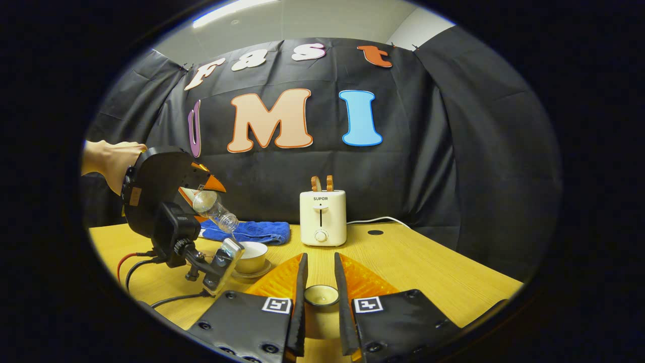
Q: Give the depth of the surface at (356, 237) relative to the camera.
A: That's 495 mm.
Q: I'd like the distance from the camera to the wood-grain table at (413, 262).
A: It's roughly 270 mm from the lens.
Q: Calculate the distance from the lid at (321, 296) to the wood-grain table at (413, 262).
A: Looks like 287 mm.
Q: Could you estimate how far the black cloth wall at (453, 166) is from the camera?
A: It's 513 mm away.
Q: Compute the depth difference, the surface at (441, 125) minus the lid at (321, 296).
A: Estimated 436 mm.
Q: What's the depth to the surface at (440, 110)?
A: Around 520 mm.
